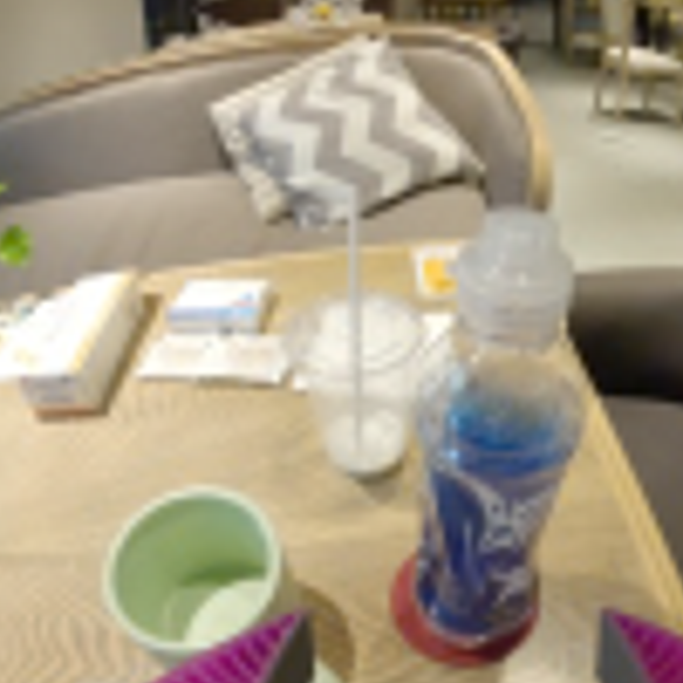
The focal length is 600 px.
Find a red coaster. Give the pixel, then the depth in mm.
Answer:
[461,652], 298 mm

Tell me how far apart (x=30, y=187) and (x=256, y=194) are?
82.4cm

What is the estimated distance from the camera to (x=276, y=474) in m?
0.430

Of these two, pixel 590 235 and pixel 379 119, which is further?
pixel 590 235

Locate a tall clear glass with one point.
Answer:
(365,365)

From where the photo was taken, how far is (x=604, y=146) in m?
3.014

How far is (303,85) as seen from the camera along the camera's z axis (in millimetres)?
1295

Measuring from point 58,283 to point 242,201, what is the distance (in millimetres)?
463

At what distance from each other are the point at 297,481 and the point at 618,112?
3.928m

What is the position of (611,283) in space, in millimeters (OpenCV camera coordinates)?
(364, -85, 757)

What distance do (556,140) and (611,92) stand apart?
144.3 cm

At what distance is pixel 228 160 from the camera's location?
1534mm

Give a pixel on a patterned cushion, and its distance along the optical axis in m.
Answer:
(344, 126), 1.228 m

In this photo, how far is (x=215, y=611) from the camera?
333 mm

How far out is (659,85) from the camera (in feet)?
13.687

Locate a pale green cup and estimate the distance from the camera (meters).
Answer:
(194, 570), 0.344 meters

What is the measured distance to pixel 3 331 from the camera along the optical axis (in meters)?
0.652

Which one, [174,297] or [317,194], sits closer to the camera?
[174,297]

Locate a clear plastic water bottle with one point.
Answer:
(495, 440)

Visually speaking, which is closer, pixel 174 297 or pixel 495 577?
pixel 495 577

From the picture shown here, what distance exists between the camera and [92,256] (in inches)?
48.90

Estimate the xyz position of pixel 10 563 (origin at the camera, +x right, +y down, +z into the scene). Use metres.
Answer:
(-0.267, 0.159, 0.384)
